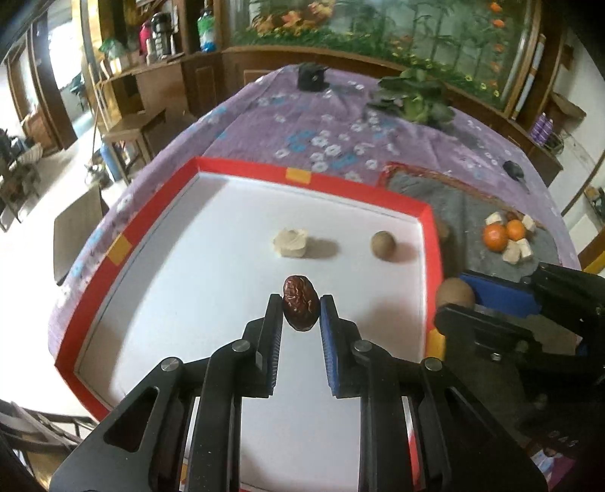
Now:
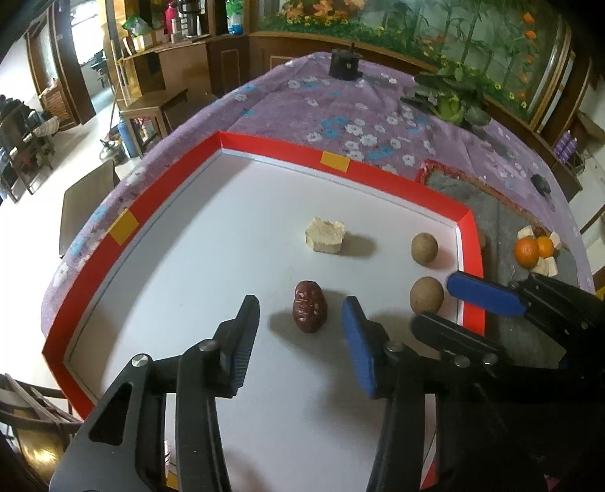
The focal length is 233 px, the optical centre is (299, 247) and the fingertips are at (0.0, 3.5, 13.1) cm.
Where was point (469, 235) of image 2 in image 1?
[429, 229]
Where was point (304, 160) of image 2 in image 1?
[271, 177]
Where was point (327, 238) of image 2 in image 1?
[291, 245]
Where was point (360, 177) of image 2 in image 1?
[322, 187]
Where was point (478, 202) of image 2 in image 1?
[443, 195]
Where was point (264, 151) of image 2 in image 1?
[236, 171]
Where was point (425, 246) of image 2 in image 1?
[383, 242]
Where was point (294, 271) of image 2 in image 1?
[265, 277]
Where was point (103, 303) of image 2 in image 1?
[106, 319]
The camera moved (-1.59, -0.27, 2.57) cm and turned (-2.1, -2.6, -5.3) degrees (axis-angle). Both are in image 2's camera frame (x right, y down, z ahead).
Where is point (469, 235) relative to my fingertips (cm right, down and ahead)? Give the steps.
Match in image 1: (429, 229)
Lens distortion: too large to triangulate
Depth ≈ 16.2 cm
Right of the camera ≈ 14.7 cm
Down from the camera ≈ -1.0 cm
From the fingertips = (right, down, depth) - fingertips = (14.7, -1.0, 16.2) - (0.0, 3.5, 13.1) = (14.7, -4.5, 3.1) cm
Between the fingers? no
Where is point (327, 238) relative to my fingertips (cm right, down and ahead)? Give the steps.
Match in image 1: (291, 245)
Lens distortion: small
Corrected for the turn = (291, 245) rotated by (2.1, 2.6, 5.3) degrees = (302, 236)
Shift in x = 302 - 327 = -25 px
Pixels from centre = 302 - 299 = 3 px
Depth = (focal length × move right - pixels from centre × move ahead) / shift = (233 × (-1.59) - 3 × 2.57) / (-25) = (-370.47 - 7.71) / (-25) = -378.18 / (-25) = 15.1 cm
Right of the camera = (x - centre x) × depth / focal length = (327 - 299) × 15.1 / 233 = 1.8 cm
Down from the camera = (y - centre y) × depth / focal length = (238 - 247) × 15.1 / 233 = -0.6 cm
From the fingertips = (right, down, depth) - fingertips = (1.8, -0.6, 15.1) - (0.0, 3.5, 13.1) = (1.8, -4.1, 2.0) cm
Between the fingers? no
